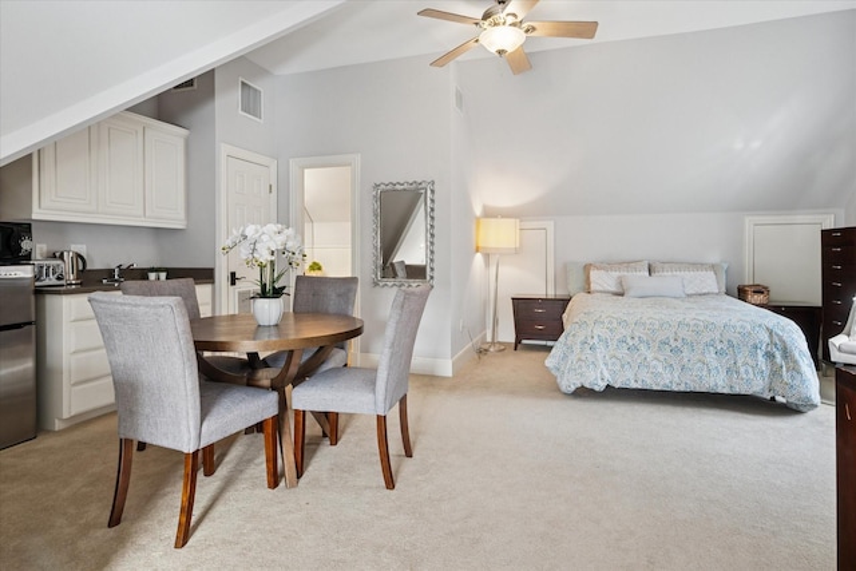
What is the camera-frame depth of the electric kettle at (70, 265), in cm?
333.2
